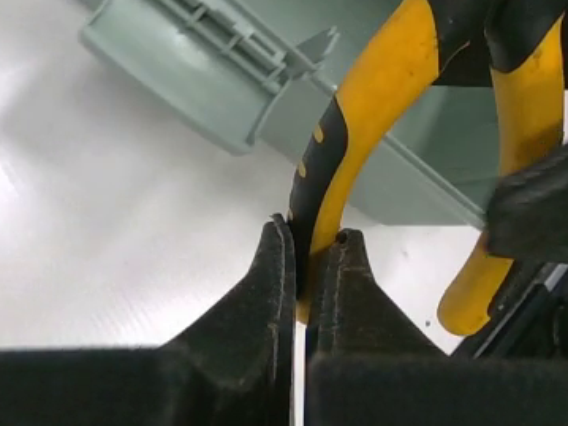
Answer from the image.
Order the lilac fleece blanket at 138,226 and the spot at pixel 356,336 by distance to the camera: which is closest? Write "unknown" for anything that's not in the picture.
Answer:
unknown
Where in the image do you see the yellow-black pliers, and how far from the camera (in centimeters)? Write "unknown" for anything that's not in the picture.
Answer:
391,78, 11 centimetres
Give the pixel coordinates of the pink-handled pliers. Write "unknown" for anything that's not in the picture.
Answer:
unknown
